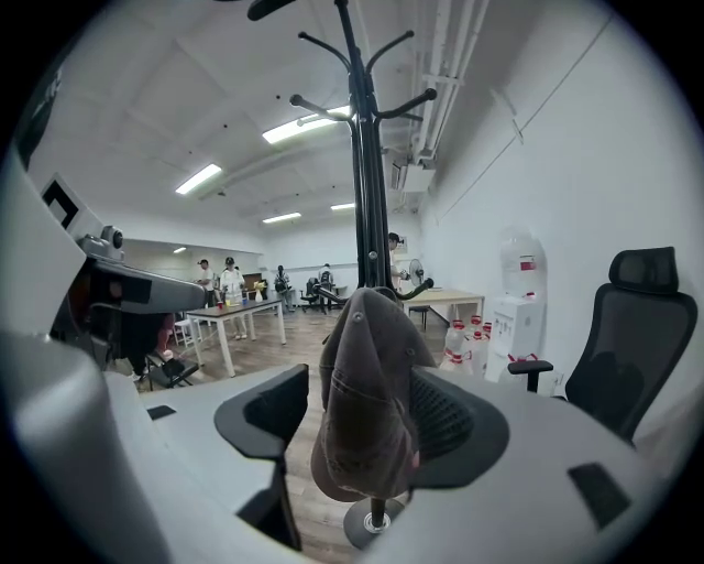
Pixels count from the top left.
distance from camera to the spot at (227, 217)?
460.8 cm.
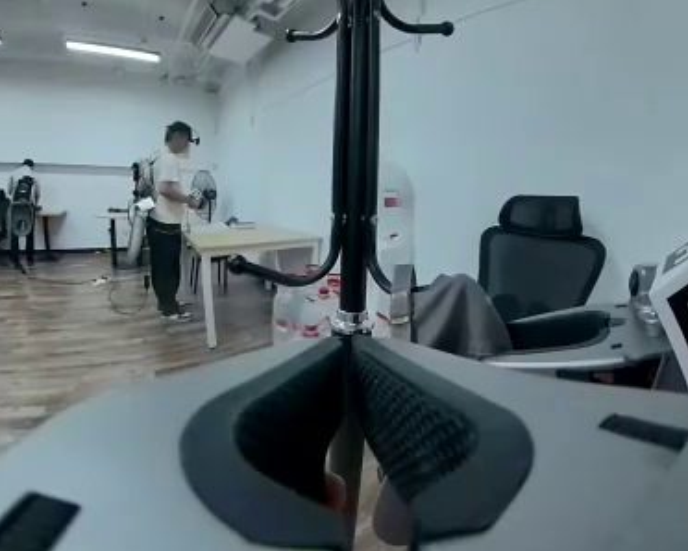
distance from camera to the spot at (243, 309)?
304.6 cm.
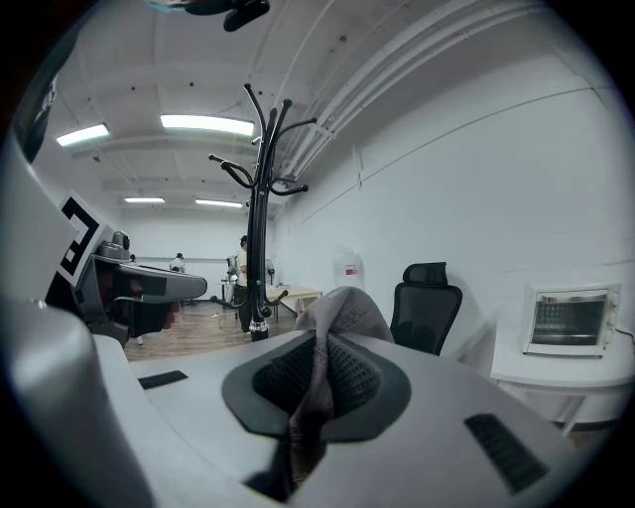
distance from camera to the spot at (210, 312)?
374.2 cm.
